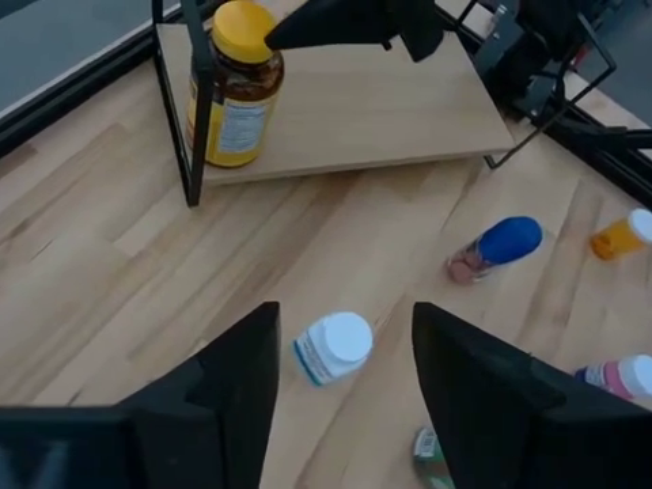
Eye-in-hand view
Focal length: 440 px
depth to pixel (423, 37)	245 mm
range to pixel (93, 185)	407 mm
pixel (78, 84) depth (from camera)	429 mm
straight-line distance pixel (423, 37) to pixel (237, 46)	137 mm
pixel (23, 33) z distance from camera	1461 mm
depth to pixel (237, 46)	311 mm
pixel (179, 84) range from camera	432 mm
